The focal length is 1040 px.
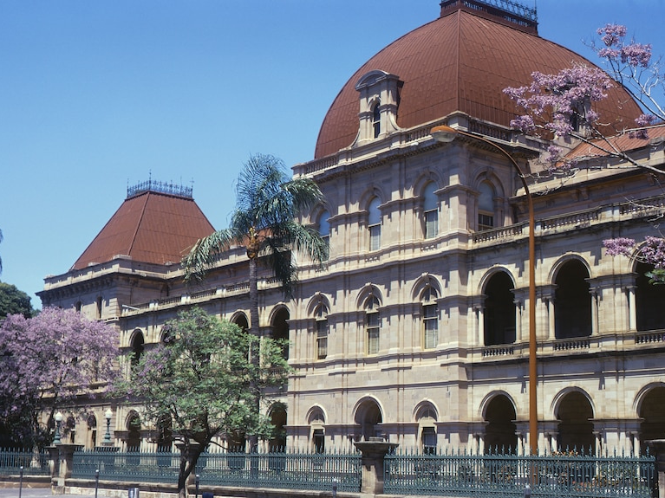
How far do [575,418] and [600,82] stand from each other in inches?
869

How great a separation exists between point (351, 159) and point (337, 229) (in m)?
3.42

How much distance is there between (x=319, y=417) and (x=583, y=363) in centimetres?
1520

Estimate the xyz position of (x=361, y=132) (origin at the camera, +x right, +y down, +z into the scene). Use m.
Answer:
(1.36, -5.53, 49.32)

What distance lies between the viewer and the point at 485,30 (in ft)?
166

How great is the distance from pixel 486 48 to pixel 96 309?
33996 millimetres

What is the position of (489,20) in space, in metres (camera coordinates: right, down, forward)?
(7.92, -11.55, 52.33)

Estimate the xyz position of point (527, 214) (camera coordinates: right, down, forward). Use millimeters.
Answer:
(8604, -1530, 45735)

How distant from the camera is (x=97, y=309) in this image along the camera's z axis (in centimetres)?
6991

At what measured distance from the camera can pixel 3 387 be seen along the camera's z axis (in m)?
58.6

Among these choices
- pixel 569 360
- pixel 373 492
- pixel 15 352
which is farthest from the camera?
pixel 15 352

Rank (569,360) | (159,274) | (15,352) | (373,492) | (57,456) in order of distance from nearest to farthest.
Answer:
(373,492) < (569,360) < (57,456) < (15,352) < (159,274)

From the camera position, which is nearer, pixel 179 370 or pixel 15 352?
pixel 179 370

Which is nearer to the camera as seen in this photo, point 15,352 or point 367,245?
point 367,245

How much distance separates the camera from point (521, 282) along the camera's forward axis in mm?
41260

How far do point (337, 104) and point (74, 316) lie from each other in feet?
70.2

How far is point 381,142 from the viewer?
157 feet

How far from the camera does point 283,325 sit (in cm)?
5542

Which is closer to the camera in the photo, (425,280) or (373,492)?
(373,492)

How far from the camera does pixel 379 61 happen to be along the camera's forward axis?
173 ft

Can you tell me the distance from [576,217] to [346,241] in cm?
1270

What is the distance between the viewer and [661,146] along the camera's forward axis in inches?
1590

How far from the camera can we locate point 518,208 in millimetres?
46359
